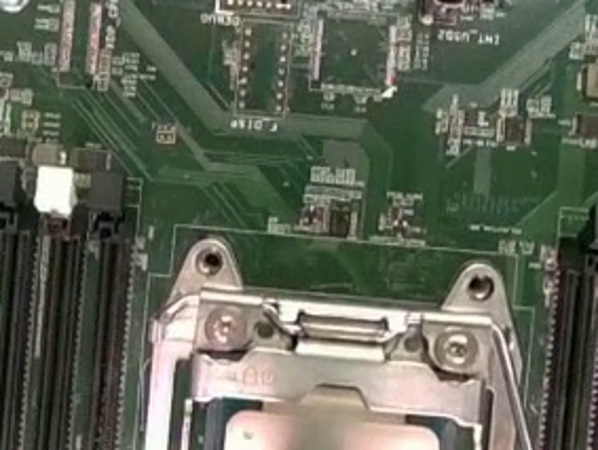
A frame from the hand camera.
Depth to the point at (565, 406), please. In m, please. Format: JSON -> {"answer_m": 0.175}
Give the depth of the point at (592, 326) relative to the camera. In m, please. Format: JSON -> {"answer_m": 0.173}
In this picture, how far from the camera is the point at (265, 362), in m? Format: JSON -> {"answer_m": 0.167}
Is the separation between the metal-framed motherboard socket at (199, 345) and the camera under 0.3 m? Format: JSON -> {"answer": true}
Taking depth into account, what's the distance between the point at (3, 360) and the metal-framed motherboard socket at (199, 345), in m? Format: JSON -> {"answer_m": 0.041}
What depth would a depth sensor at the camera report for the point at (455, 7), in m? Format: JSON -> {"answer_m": 0.162}
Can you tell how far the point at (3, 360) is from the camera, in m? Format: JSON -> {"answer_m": 0.170}
